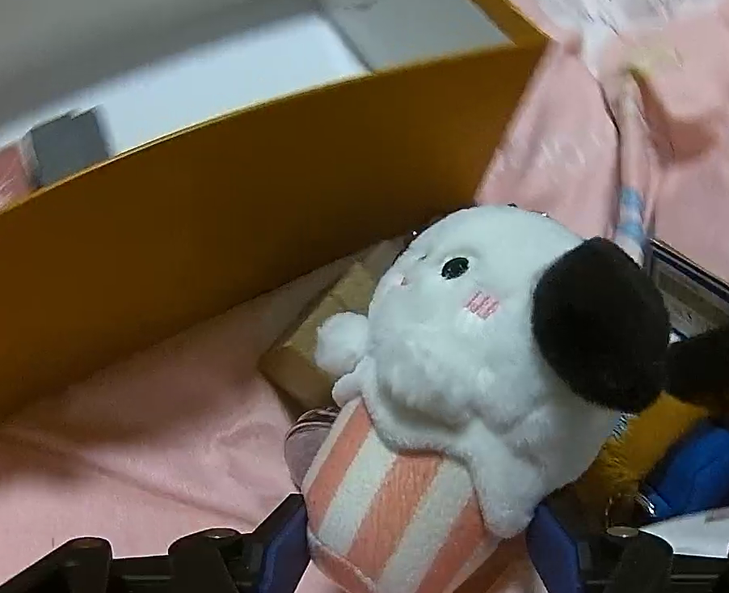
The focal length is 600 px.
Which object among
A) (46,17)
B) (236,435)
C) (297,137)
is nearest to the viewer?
(297,137)

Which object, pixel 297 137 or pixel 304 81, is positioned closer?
pixel 297 137

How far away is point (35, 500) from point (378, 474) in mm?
157

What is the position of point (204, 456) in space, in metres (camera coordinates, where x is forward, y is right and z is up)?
(0.223, -0.063, -0.060)

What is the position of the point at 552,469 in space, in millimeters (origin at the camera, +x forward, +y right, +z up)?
(119, 39, -36)

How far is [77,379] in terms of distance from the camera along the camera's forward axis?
8.93 inches

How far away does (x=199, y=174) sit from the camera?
6.99 inches

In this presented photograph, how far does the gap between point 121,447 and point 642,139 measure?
299 mm

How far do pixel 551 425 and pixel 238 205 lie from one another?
0.422 ft

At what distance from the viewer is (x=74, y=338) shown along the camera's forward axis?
0.676 feet

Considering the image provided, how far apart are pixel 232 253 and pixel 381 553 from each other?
132 mm

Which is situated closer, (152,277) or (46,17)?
(152,277)

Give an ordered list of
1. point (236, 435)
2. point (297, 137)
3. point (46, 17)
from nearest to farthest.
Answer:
1. point (297, 137)
2. point (236, 435)
3. point (46, 17)

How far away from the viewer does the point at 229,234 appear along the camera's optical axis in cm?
21.1

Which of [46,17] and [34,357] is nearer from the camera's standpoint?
[34,357]

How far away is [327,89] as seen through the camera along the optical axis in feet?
0.580

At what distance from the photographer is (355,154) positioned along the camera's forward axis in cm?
21.1

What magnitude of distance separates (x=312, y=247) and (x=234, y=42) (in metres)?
0.171

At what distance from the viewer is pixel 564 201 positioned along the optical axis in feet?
0.975

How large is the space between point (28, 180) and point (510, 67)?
174 mm

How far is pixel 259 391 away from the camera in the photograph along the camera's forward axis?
23.9 centimetres

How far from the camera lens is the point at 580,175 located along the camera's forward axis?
30.3cm

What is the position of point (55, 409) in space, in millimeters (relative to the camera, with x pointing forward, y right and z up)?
(222, -127, -42)
